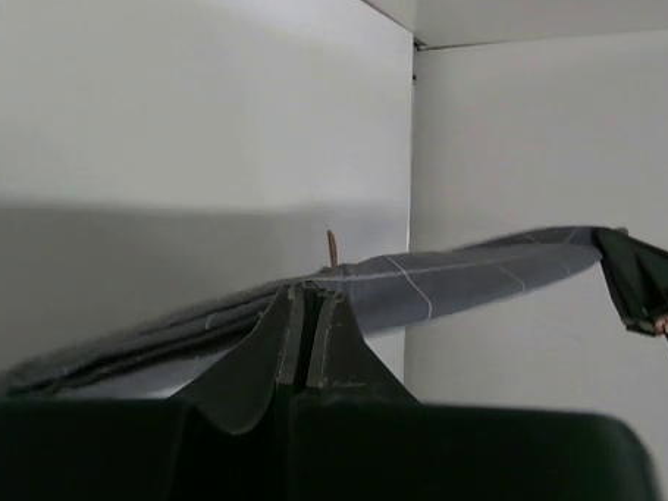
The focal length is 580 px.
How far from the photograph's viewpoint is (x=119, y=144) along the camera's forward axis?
1.614 feet

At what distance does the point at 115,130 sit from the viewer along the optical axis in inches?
19.16

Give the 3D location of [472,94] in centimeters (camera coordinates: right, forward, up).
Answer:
(24.6, 101.9, 27.7)

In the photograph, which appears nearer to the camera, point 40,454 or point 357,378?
point 40,454

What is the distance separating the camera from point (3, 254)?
41.6 cm

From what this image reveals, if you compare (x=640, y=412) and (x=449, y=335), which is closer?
(x=640, y=412)

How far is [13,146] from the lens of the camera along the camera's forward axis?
418 mm

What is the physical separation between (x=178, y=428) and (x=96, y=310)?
0.484m

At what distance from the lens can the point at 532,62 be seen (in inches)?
37.94

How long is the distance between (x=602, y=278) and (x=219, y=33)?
69.3 cm

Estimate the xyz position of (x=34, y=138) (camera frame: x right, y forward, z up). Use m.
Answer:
(-0.226, 0.430, 0.084)

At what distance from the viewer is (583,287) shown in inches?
36.66

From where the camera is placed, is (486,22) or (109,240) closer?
(109,240)

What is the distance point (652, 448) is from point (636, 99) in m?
0.537

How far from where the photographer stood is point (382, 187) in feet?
2.993

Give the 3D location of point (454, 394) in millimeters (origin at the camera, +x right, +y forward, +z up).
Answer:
(217, 1047, -260)

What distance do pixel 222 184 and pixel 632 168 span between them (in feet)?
2.129

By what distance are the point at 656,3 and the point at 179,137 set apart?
65.9 cm

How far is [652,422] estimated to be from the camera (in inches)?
34.55

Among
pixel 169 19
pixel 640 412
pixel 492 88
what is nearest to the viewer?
pixel 169 19

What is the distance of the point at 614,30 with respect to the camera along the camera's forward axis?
2.883ft

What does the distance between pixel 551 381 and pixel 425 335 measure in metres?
0.231

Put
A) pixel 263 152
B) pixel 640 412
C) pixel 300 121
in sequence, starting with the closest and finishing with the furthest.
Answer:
1. pixel 263 152
2. pixel 300 121
3. pixel 640 412
